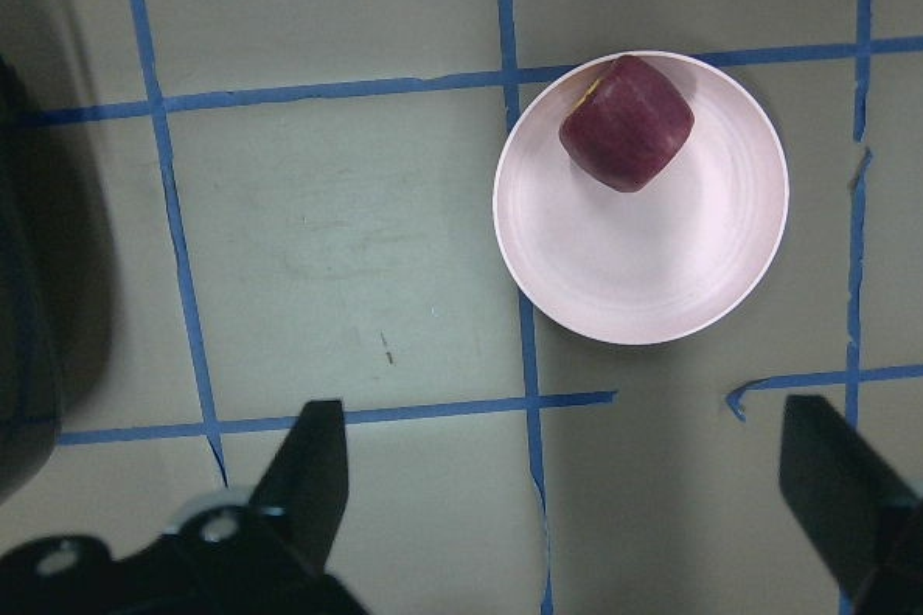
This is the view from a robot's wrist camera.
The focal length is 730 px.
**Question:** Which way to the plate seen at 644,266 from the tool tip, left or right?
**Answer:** right

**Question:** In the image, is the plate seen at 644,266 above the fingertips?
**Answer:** yes

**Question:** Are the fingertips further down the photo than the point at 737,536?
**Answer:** no

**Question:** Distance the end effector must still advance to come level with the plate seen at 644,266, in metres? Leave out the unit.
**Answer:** 0.348

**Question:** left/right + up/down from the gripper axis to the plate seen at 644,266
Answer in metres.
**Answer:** 0.074 to the right, then 0.052 down

